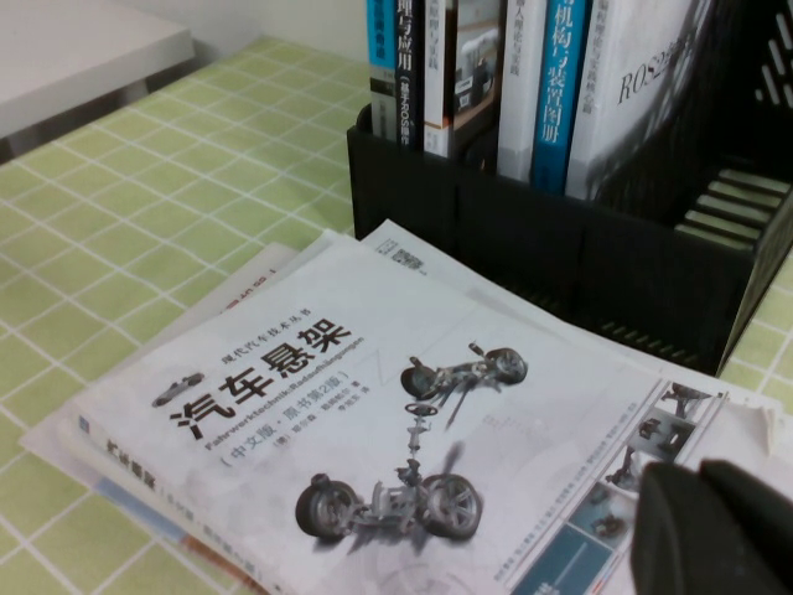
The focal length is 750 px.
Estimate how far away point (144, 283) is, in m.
0.49
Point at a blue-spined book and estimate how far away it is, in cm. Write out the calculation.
Location: (565, 21)
Opposite edges: (541, 92), (577, 97)
Size in pixels = √((577 − 541)² + (97 − 92)²) = 36 px
Actual size ≈ 2.1 cm
Depth = focal length × actual size ÷ size in pixels = 750 × 2.1 ÷ 36 = 43.8 cm
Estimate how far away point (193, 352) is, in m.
0.37
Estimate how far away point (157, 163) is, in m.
0.62
